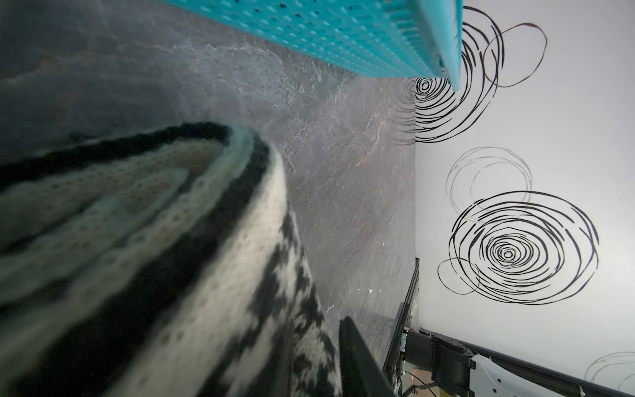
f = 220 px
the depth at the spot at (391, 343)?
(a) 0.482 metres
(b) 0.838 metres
a
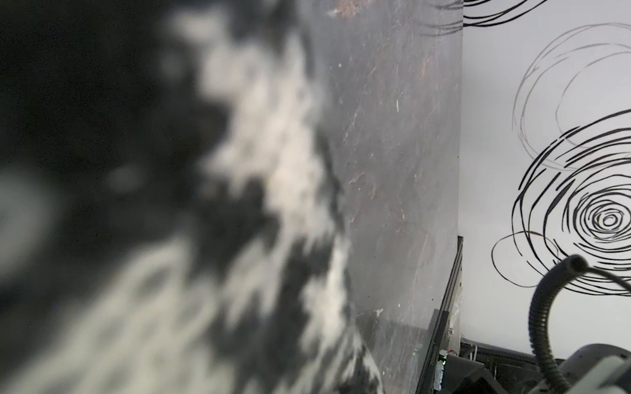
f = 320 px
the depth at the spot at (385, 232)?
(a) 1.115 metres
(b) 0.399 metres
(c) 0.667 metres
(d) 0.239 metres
d
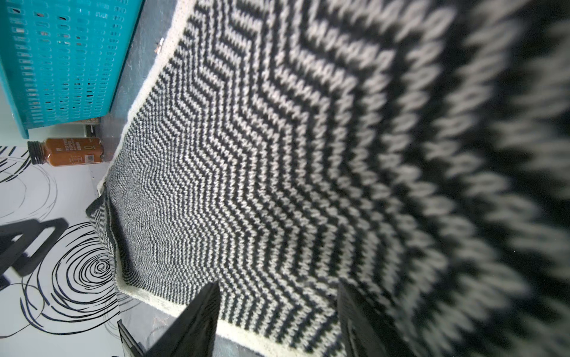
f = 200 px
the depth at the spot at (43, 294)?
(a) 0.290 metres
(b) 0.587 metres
b
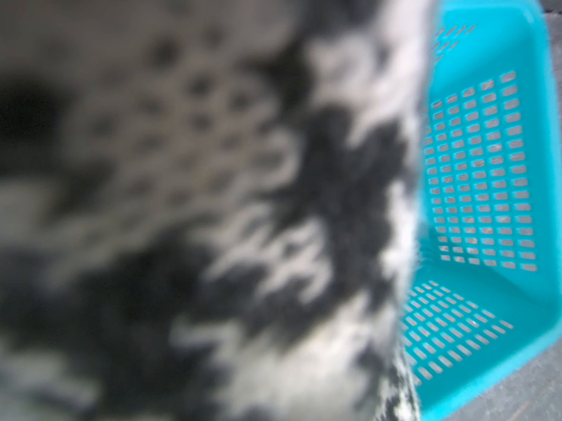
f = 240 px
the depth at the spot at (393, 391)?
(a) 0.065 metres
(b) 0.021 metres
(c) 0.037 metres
a
